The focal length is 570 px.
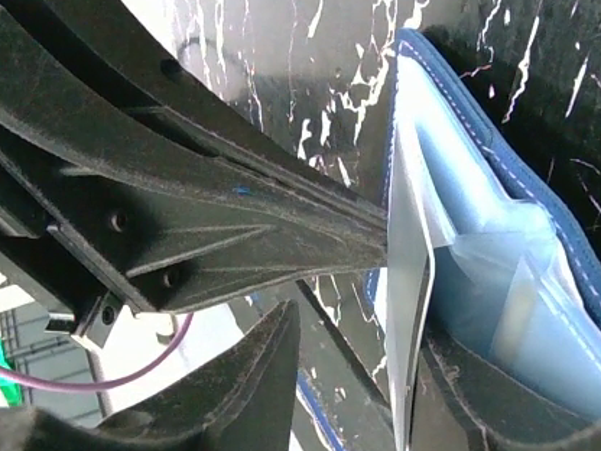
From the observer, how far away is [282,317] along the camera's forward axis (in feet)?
0.428

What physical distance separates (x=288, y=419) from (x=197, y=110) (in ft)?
0.284

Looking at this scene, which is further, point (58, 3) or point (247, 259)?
point (247, 259)

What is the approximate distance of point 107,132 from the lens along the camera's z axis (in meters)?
0.143

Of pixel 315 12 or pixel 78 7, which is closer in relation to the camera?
pixel 78 7

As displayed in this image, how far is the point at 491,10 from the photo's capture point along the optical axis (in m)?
0.125

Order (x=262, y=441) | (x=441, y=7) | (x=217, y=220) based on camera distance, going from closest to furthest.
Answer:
(x=262, y=441), (x=441, y=7), (x=217, y=220)

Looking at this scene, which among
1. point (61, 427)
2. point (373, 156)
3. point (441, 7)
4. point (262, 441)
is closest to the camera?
point (61, 427)

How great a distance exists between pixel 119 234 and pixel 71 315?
0.031 metres

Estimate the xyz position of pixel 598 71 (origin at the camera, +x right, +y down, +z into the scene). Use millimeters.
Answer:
(57, -29, 103)

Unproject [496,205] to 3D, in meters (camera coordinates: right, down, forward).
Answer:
(0.038, -0.004, 0.108)

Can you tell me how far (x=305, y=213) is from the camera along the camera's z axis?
0.525 ft

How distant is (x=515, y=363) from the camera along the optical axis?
106 millimetres

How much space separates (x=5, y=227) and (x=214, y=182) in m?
0.055

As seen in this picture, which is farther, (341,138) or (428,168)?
(341,138)

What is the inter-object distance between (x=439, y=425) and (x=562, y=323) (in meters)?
0.032

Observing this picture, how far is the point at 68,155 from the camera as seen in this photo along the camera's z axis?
13.7cm

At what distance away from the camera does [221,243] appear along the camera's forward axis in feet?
0.553

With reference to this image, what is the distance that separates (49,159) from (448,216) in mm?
99

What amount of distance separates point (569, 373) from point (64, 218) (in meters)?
0.127

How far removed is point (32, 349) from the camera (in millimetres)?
2744

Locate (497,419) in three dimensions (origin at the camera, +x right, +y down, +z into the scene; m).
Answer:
(0.026, 0.026, 0.072)

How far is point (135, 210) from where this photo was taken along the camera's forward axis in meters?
0.171
